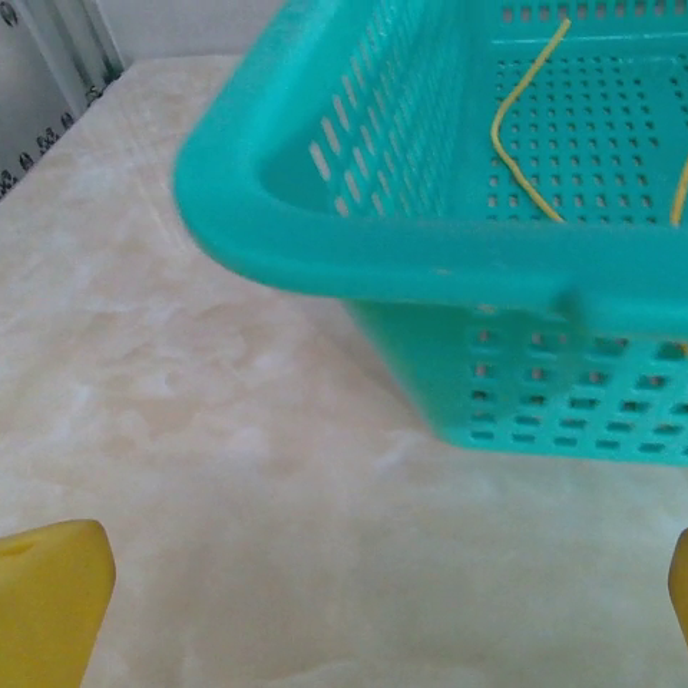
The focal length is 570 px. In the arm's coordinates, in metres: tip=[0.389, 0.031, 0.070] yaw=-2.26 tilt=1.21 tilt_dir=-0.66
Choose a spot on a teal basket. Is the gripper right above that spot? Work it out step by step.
Teal basket: at (334, 164)
Going straight down, the gripper lands at: (405, 653)
Error right in the picture ≈ -0.011 m
Error up in the picture ≈ 0.078 m
Picture right, in the arm's axes = (cos(yaw), sin(yaw)) = (cos(-2.26), sin(-2.26)) = (-0.636, -0.772)
Picture up, in the arm's axes = (-sin(yaw), cos(yaw)) = (0.772, -0.636)
Move = error right × picture right + error up × picture up = -0.011 × (-0.636, -0.772) + 0.078 × (0.772, -0.636) = (0.067, -0.041) m
Target = tip + move = (0.389, 0.031) + (0.067, -0.041) = (0.456, -0.010) m
Distance to move = √(0.067² + (-0.041)²) = 0.079 m
Lined up (within 0.02 m)? 0.079 ≥ 0.02, so no
